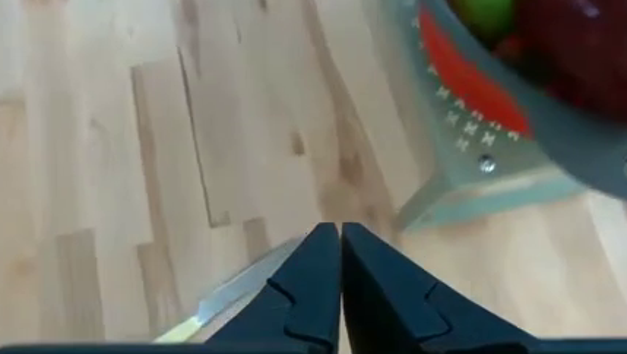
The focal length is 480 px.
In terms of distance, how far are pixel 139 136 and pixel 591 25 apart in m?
0.33

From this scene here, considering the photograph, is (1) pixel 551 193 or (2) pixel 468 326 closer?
(2) pixel 468 326

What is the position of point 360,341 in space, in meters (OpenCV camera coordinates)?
(0.008, 0.030, 0.087)

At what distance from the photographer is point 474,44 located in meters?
0.18

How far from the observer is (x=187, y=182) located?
37.9 cm

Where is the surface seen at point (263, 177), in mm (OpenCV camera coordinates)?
(-41, 0, 386)

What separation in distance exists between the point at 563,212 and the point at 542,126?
25.7 cm

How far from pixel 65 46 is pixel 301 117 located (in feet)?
0.71

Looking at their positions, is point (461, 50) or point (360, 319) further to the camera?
point (461, 50)

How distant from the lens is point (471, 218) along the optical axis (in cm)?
38.9

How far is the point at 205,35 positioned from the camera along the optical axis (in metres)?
0.42

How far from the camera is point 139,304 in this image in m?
0.35

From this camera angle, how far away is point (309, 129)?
40.2 centimetres

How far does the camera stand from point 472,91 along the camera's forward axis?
0.23m

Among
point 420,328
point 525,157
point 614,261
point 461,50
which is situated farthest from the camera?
point 614,261

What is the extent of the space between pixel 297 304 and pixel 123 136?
357mm

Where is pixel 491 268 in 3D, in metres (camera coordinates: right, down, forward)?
(0.140, 0.072, 0.378)

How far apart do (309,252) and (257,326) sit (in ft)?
0.09

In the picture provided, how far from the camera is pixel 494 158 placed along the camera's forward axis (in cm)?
25.8

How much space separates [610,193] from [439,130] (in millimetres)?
103

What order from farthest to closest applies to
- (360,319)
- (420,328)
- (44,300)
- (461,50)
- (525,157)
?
(44,300) > (525,157) > (461,50) > (360,319) > (420,328)

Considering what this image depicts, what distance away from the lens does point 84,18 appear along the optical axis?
41.7 cm

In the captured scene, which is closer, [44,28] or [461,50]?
[461,50]
